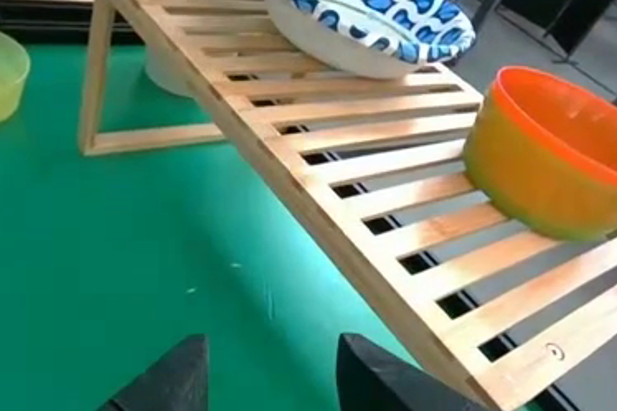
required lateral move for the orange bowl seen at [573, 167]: Right.
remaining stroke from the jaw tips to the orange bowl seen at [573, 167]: 18cm.
